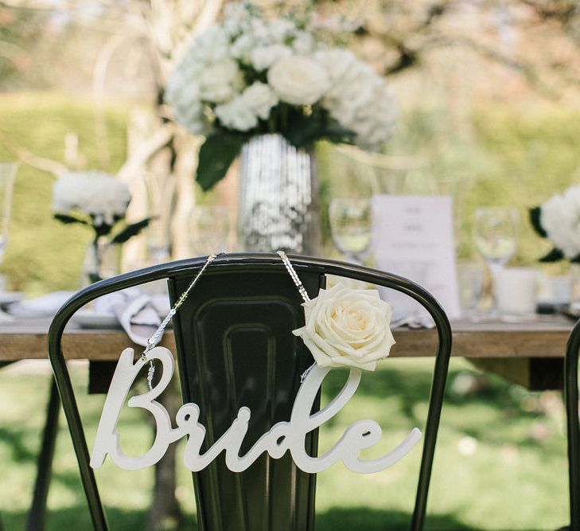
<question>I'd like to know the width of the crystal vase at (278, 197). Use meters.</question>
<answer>roughly 0.14 m</answer>
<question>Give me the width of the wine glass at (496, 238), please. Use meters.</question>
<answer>0.07 m or so.</answer>
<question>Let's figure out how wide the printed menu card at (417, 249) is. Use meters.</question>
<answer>Around 0.13 m across.</answer>
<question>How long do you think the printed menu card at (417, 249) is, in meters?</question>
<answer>About 0.21 m.</answer>
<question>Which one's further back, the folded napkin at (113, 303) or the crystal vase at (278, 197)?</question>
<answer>The crystal vase is deeper.</answer>
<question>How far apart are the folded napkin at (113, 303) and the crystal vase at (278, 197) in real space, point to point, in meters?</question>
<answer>Roughly 0.46 m in a straight line.</answer>
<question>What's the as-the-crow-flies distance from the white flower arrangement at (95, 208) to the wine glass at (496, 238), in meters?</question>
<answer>Close to 0.67 m.</answer>
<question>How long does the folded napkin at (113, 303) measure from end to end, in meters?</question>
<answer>Maybe 0.22 m.</answer>
